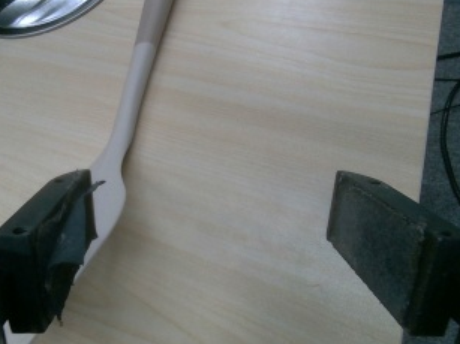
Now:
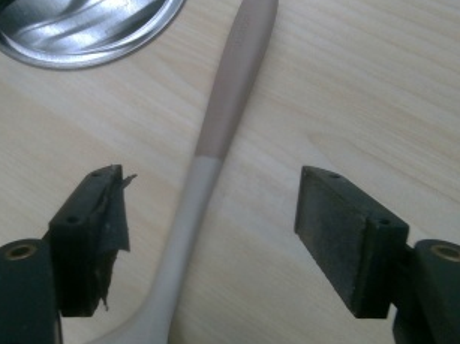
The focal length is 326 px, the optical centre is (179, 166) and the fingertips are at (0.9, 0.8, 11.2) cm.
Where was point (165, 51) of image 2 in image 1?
[110, 6]
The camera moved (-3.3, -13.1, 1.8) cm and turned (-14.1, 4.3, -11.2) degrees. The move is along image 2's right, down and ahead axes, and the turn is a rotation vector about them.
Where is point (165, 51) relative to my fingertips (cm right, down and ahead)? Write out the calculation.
In image 1: (110, 6)
Lens distortion: small
Without the rotation = (110, 6) rotated by (14.1, -4.3, 11.2) degrees = (117, -130)
Shift in y = -130 - 51 = -181 px
Pixels from centre = -130 - 166 = -296 px
Depth = (focal length * move down - pixels from centre * move ahead) / shift = (326 * (-13.1) - (-296) * 1.8) / (-181) = (-4270.6 - (-532.8)) / (-181) = -3737.8 / (-181) = 20.7 cm
Right of the camera = (x - centre x) * depth / focal length = (165 - 179) * 20.7 / 326 = -0.9 cm
Down from the camera = (y - centre y) * depth / focal length = (51 - 166) * 20.7 / 326 = -7.3 cm
Offset = (right, down, depth) - fingertips = (-0.9, -7.3, 20.7) - (0.9, 0.8, 11.2) = (-1.8, -8.1, 9.5) cm
Would closing now pinch that exact spot? no
